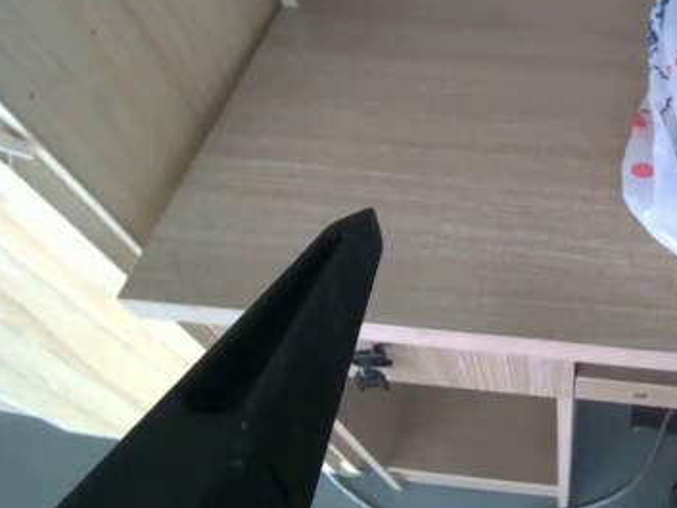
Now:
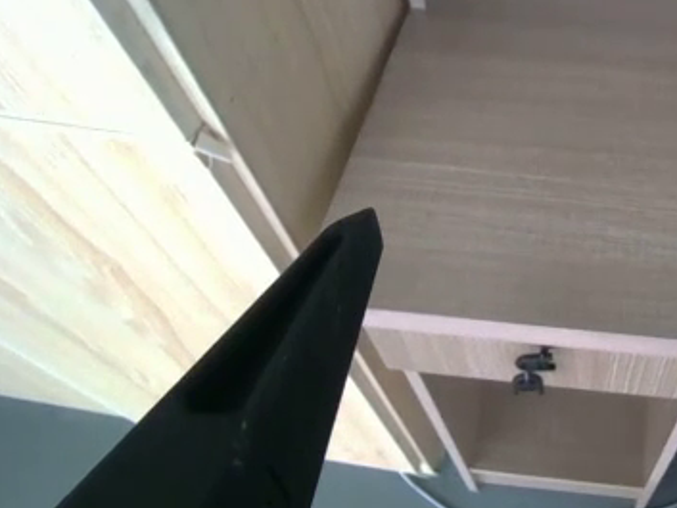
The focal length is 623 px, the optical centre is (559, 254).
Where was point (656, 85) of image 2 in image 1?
[518, 82]
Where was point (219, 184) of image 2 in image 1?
[26, 182]
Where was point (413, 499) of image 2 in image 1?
[338, 498]
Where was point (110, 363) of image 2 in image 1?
[3, 362]
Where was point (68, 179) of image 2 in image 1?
out of view
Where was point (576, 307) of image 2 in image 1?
[399, 303]
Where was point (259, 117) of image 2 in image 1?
[74, 115]
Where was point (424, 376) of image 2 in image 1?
hidden
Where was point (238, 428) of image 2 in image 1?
on the gripper
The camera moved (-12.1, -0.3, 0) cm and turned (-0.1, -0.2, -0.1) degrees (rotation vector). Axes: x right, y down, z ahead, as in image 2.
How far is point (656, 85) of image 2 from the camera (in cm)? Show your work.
In image 1: (518, 82)
Lens distortion: small
Without the rotation = (518, 82) rotated by (0.1, 0.2, 0.1) degrees = (520, 81)
Parallax in x = 520 - 656 = -136 px
Pixels from centre = 520 - 559 = -39 px
Depth = (focal length · move right - pixels from centre · move ahead) / parallax = (623 · (-12.1) - (-39) · 0) / (-136) = (-7538.3 - 0) / (-136) = -7538.3 / (-136) = 55.4 cm
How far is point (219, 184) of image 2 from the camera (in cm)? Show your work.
In image 1: (26, 182)
Lens distortion: too large to triangulate
Depth by eye ≈ 38.8 cm
